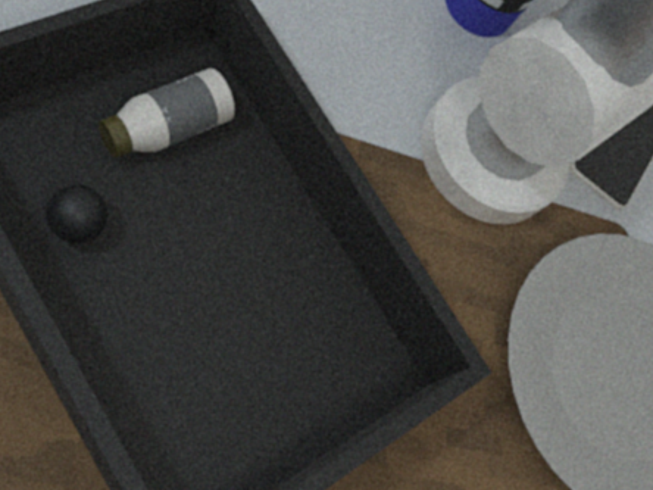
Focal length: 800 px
Q1. At what distance from the camera does the ball at (77, 214) appear (cm)?
A1. Roughly 55.3 centimeters.

Q2. From where this photo was taken, how far away is the plate at (636, 381) (cm)?
A2. 70.0 centimeters from the camera.

Q3. closer one? the spot at (171, 240) / the phone at (624, 158)
A3. I'd say the spot at (171, 240).

